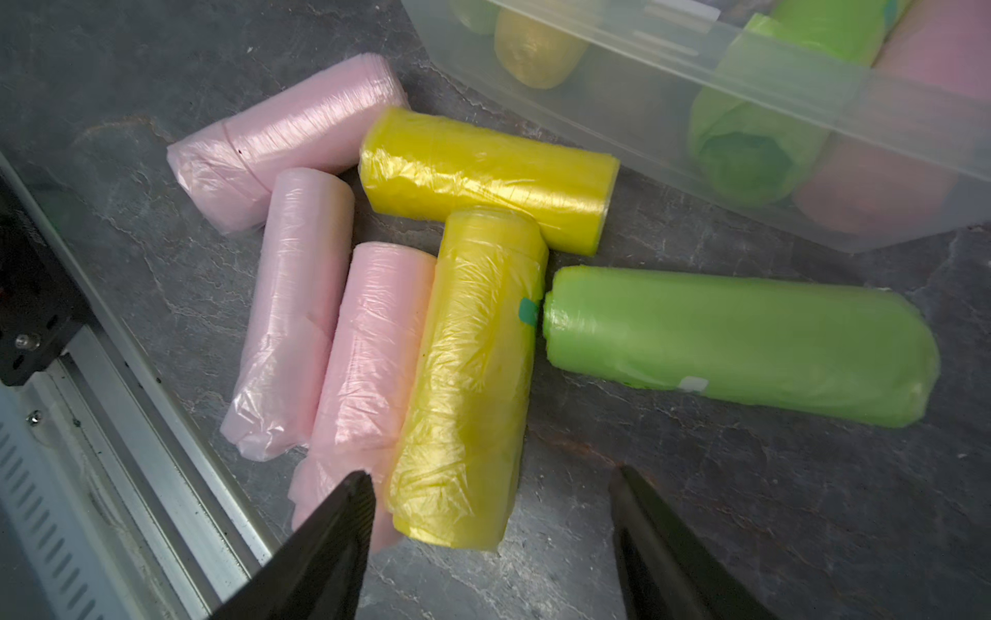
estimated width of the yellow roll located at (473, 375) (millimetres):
52
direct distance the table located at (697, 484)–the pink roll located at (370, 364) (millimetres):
169
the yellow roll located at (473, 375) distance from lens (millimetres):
146
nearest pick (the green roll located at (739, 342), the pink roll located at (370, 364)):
green roll
